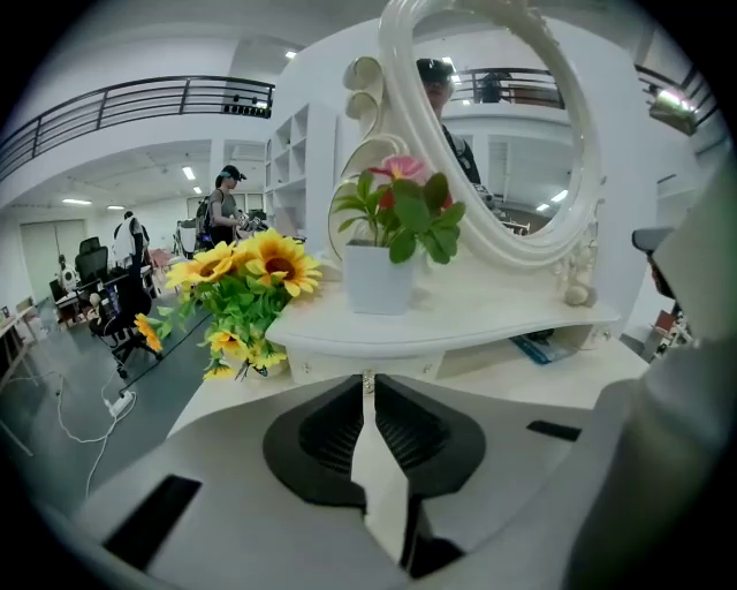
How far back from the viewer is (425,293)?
0.233 meters

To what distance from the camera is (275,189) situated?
1.513m

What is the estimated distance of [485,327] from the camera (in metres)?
0.158

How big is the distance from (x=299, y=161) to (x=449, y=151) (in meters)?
1.583

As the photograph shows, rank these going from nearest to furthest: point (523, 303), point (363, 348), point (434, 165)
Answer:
point (363, 348) < point (434, 165) < point (523, 303)

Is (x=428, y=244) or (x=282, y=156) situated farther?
(x=282, y=156)

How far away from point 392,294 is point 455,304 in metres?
0.097

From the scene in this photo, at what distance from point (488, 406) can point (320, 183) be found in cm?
151.6

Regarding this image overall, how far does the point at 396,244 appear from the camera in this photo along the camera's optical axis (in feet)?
0.441

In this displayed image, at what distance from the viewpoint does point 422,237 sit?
0.138 m

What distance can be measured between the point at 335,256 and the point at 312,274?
1.91 inches

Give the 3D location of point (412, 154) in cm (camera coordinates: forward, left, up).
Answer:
(17.9, -5.6, 17.2)

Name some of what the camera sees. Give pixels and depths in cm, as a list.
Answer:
- white pot (380,277): 15.2 cm

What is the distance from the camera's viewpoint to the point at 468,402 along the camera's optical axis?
0.220 feet

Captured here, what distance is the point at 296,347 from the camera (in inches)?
5.43

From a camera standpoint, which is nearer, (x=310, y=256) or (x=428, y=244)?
(x=428, y=244)

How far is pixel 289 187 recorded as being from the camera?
1.424 meters

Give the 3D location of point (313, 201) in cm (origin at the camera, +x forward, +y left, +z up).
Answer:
(125.7, 43.1, 73.2)
